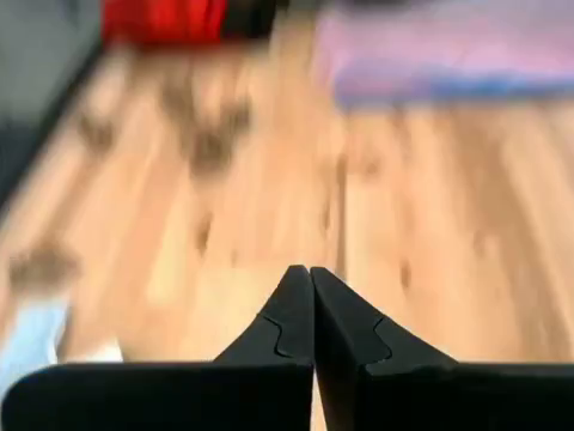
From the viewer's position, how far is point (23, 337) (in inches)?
11.90

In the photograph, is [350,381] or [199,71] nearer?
[350,381]

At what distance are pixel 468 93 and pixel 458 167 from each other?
0.12m

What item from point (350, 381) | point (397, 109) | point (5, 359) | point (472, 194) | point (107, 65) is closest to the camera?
point (350, 381)

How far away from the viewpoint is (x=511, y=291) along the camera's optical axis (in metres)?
0.32

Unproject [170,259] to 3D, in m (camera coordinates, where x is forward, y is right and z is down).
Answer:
(0.343, -0.104, 0.039)

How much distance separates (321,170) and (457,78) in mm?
213

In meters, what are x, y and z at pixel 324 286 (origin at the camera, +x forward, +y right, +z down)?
(0.090, 0.009, 0.017)

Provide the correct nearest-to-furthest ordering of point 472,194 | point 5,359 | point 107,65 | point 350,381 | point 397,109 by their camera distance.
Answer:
point 350,381 < point 5,359 < point 472,194 < point 397,109 < point 107,65

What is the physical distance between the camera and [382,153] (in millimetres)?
410

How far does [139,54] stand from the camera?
0.54m

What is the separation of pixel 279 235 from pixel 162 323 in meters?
0.12

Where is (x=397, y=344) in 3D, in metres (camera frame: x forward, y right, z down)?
(0.064, 0.018, 0.021)

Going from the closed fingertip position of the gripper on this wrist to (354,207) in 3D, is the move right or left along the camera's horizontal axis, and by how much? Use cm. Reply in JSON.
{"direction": "right", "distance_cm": 5.6}

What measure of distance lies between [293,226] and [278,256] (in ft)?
0.11

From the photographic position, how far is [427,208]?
14.44 inches

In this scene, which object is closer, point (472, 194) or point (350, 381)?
point (350, 381)

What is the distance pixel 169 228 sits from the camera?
0.36m

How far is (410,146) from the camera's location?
1.360 ft

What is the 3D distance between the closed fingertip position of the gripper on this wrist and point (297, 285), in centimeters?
2.0

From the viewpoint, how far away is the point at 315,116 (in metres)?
0.45

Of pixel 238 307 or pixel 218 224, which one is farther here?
pixel 218 224

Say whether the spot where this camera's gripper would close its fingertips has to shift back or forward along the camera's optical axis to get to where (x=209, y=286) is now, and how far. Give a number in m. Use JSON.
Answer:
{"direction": "forward", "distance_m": 0.217}

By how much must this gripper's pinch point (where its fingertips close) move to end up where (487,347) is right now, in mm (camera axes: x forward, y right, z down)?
(181, 143, 80)

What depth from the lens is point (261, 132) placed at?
43.3cm

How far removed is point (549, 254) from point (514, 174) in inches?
3.61

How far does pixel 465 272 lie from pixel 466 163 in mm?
128
